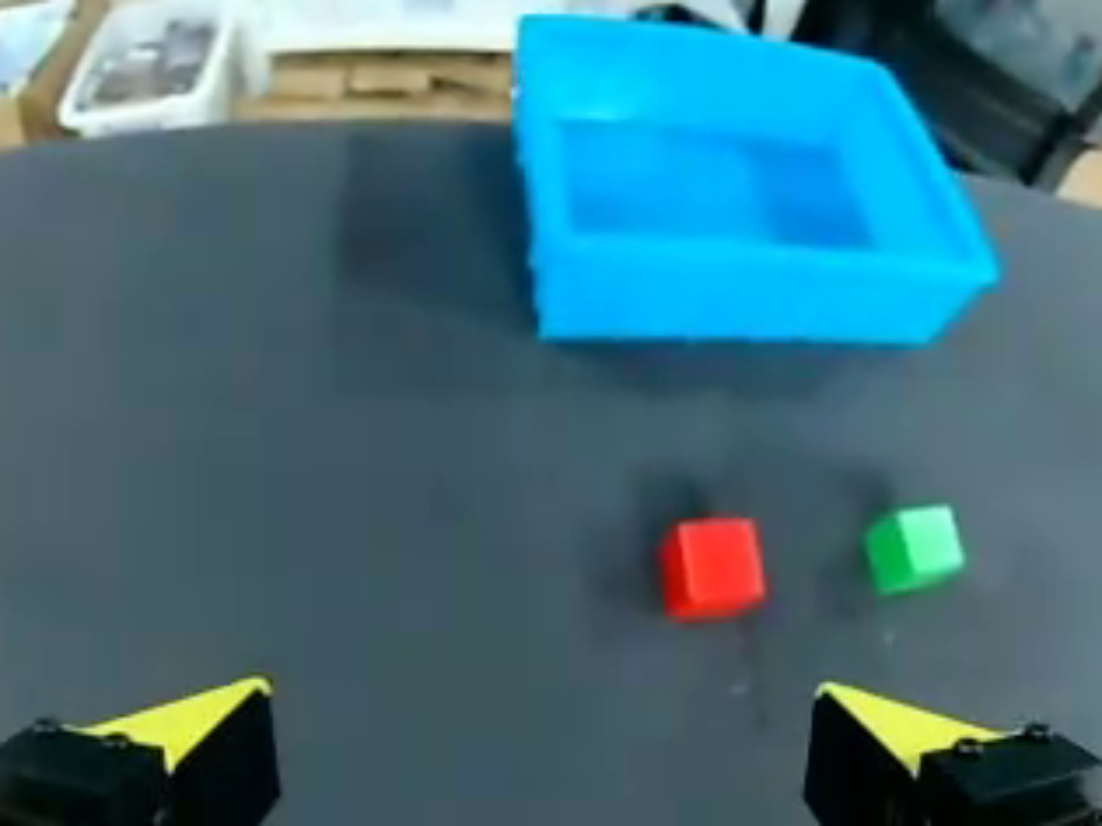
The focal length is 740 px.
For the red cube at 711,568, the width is 38 millimeters.
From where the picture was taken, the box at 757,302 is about 321 millimeters away.
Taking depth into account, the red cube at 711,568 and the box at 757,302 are 126 millimeters apart.
